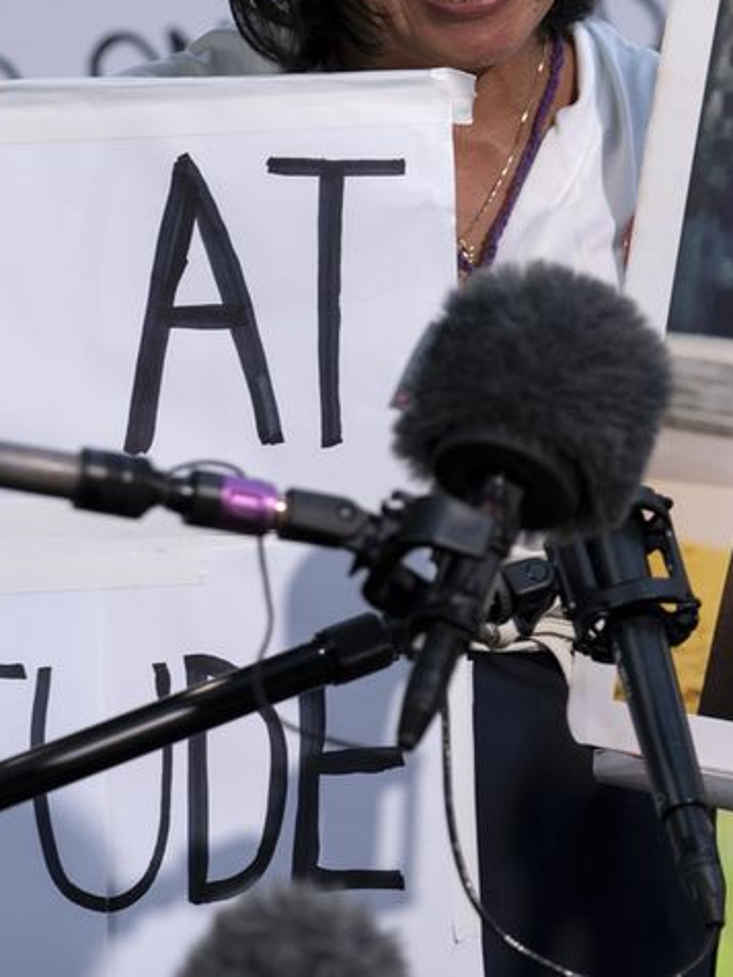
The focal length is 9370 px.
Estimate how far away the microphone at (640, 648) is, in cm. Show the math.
Opposite edges: (606, 532), (717, 929)
True size parallel to the image plane ≈ 18.7 cm
Size in the image = sqrt((717 - 606)^2 + (929 - 532)^2) = 412 px
Depth = focal length * true size / size in the image = 9370 * 18.7 / 412 = 425.3 cm
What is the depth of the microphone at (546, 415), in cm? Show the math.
Opposite edges: (396, 402), (669, 402)
True size parallel to the image plane ≈ 11.8 cm
Size in the image = 669 - 396 = 273 px
Depth = focal length * true size / size in the image = 9370 * 11.8 / 273 = 405.0 cm
